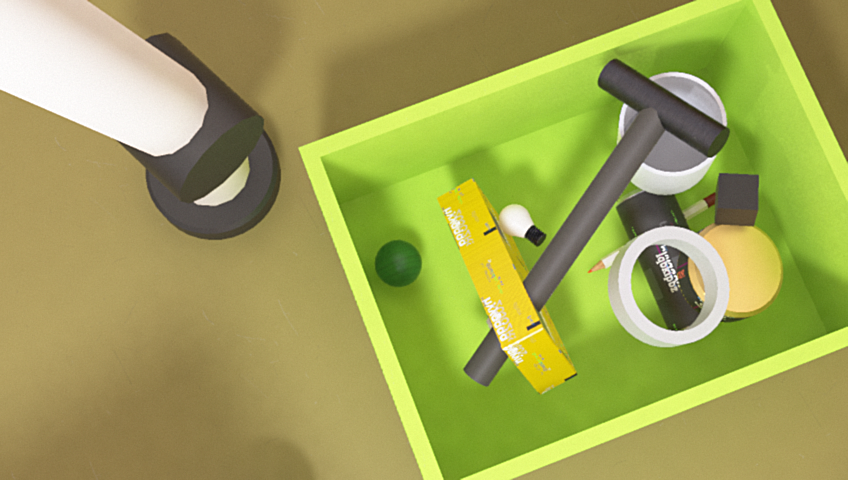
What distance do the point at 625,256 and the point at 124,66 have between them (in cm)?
43.6

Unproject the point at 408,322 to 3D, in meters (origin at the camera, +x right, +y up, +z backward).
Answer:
(-0.014, -0.075, -1.118)

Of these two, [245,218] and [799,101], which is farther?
[245,218]

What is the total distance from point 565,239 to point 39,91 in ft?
1.433

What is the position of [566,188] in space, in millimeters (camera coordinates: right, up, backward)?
(132, 48, -1144)

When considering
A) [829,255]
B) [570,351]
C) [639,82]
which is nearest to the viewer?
[639,82]

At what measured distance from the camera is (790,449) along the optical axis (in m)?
1.097

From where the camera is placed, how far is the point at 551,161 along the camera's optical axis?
1149 millimetres

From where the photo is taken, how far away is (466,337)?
1115mm

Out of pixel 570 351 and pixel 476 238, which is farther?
pixel 570 351

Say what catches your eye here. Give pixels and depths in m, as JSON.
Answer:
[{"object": "can", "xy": [742, 267], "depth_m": 1.043}, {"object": "ball", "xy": [398, 263], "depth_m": 1.087}]

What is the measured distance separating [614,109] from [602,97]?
0.113 ft

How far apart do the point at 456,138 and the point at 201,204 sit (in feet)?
0.778

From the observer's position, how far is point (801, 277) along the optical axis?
1.126 m

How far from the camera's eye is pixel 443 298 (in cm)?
112.3

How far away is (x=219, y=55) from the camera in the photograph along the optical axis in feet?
3.856

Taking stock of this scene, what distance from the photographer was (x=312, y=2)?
3.891ft

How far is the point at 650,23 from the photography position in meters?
1.000
